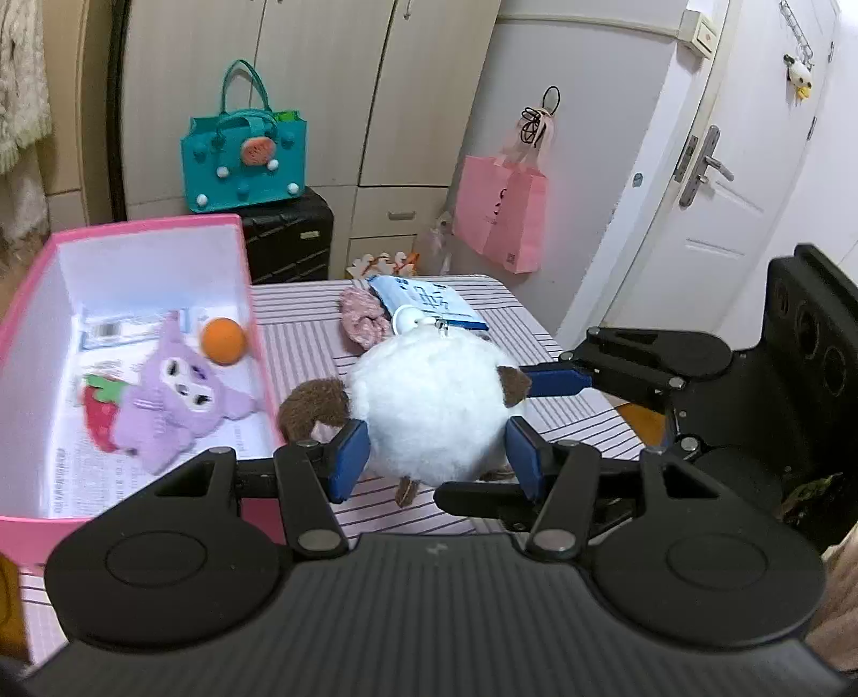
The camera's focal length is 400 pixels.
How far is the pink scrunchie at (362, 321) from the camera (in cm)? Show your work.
Actual span ≈ 4.6 cm
Edge pixels: (341, 326), (382, 307)
Span in pixels = sqrt((382 - 341)^2 + (326 - 307)^2) = 45 px
Depth = focal length * actual span / span in pixels = 400 * 4.6 / 45 = 40.9 cm
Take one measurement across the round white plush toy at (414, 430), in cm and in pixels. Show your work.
Actual span ≈ 6.4 cm
Edge pixels: (379, 342), (437, 486)
Span in pixels = sqrt((437 - 379)^2 + (486 - 342)^2) = 155 px
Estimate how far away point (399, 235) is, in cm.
138.0
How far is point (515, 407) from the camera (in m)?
0.17
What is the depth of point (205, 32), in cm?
64.2
